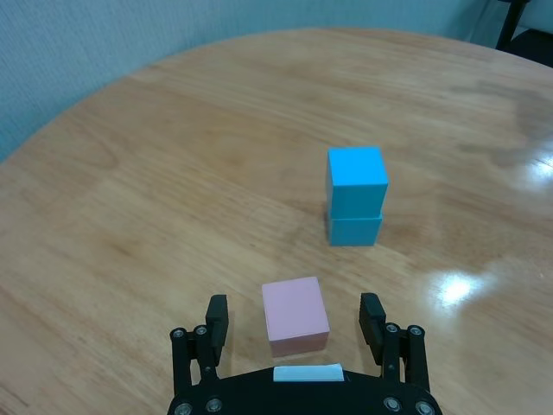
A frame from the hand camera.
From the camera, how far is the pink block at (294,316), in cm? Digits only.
16.7
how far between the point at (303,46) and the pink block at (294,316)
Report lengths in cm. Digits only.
33.2
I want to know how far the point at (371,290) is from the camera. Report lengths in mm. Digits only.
204
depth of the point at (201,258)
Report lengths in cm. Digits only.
22.4
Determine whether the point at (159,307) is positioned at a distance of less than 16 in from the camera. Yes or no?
yes
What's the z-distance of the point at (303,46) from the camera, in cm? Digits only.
39.2
